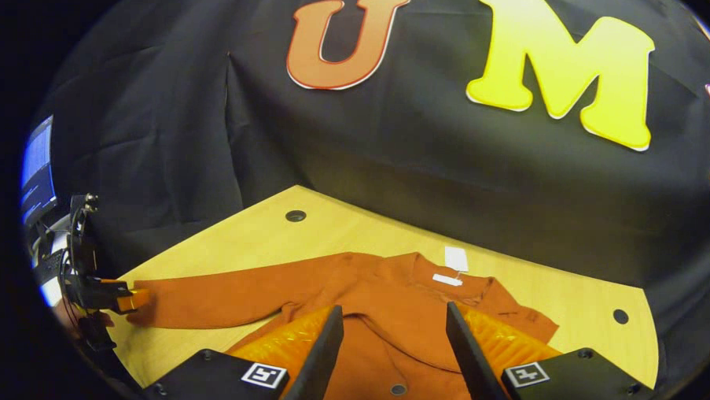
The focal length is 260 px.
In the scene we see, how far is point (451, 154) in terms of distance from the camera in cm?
44.8

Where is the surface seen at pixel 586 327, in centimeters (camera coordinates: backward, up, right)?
(-26.7, -28.8, 43.6)

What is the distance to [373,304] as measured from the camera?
36.8cm

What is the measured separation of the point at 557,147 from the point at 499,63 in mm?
199

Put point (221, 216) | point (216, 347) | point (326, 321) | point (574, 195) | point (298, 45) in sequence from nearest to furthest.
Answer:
point (326, 321) < point (216, 347) < point (574, 195) < point (298, 45) < point (221, 216)

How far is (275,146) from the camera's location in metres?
0.751

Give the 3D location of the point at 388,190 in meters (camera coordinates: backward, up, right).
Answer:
(-0.594, 0.027, 0.078)

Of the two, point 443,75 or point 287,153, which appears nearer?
point 443,75

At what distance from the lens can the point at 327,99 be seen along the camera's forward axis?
1.824ft

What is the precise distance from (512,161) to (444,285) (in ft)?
0.949

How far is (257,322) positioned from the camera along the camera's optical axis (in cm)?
33.6

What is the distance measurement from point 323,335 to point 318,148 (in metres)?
0.585

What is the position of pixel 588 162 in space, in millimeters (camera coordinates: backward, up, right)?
(-293, 80, 402)

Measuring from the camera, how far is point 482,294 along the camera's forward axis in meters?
0.387

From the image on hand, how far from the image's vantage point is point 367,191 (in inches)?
25.30

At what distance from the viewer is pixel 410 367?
0.274 metres

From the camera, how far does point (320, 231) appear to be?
58.9 cm

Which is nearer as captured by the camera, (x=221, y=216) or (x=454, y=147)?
(x=454, y=147)

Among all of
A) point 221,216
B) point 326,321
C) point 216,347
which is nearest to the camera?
point 326,321

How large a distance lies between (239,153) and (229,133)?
97 millimetres

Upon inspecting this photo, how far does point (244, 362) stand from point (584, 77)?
0.553 m

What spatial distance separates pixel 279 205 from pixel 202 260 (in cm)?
28.9

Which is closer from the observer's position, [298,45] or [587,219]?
[587,219]
